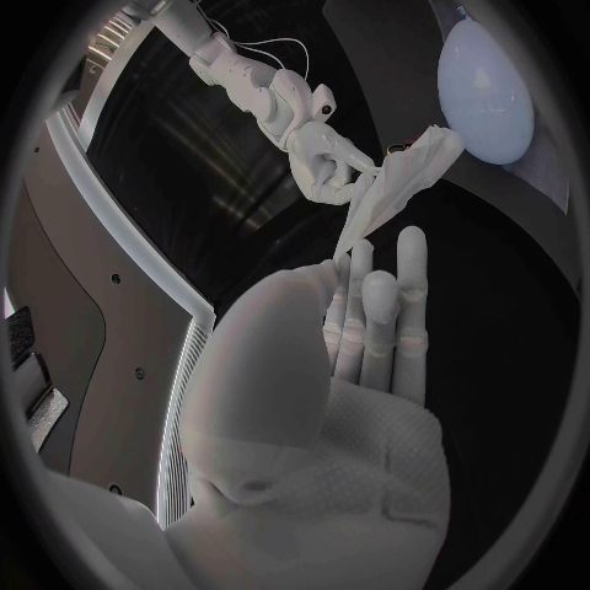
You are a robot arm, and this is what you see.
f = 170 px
> So how far away from us is the point at <289, 173> in this picture?
~41.0 in
